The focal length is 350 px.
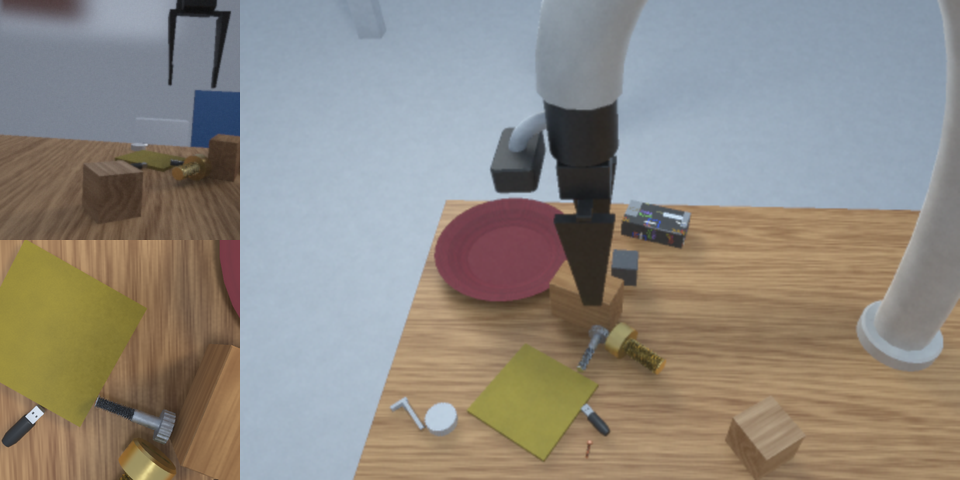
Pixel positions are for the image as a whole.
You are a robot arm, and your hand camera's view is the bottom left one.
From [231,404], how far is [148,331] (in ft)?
0.28

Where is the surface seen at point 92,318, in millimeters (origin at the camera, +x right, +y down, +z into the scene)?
(-20, -30, 259)

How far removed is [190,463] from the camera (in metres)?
0.21

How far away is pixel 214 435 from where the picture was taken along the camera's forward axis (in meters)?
0.21

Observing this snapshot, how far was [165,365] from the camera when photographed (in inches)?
10.43

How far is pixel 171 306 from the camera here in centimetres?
26.2

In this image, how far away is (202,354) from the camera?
264 millimetres

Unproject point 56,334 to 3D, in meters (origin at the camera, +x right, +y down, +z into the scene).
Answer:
(-0.047, -0.019, 0.260)

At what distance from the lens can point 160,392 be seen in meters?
0.27

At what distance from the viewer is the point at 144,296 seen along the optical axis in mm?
263

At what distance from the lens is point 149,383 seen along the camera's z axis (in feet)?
0.87

